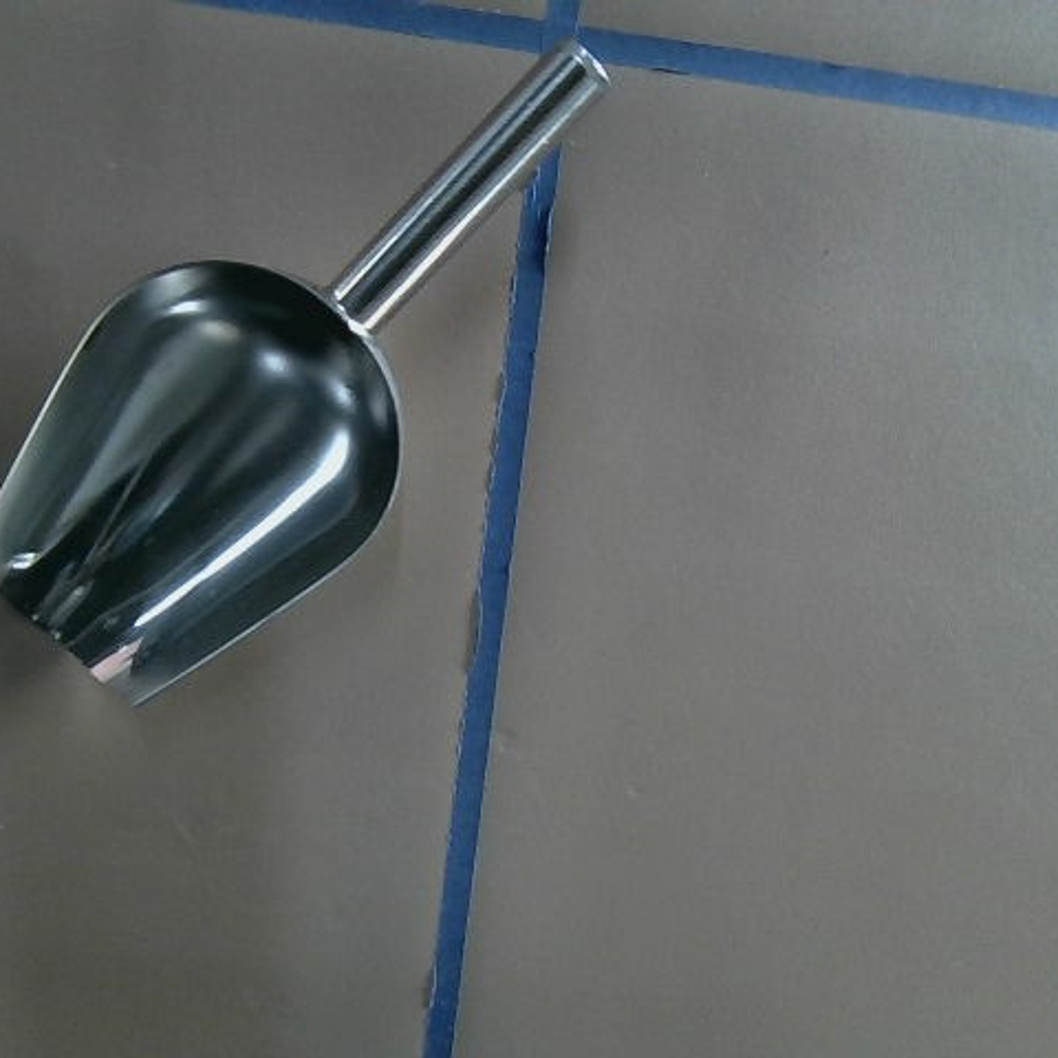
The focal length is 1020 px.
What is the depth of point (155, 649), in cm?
31.7
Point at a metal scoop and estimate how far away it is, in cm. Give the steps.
Position in the image: (206, 463)
Endpoints: (38, 622), (596, 64)
Span in the image = sqrt((596 - 38)^2 + (622 - 64)^2) = 789 px
True span ≈ 23.4 cm
Distance from the camera = focal length * true span / span in the image = 1020 * 23.4 / 789 = 30.3 cm
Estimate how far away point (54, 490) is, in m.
0.302
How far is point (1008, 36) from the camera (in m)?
0.328
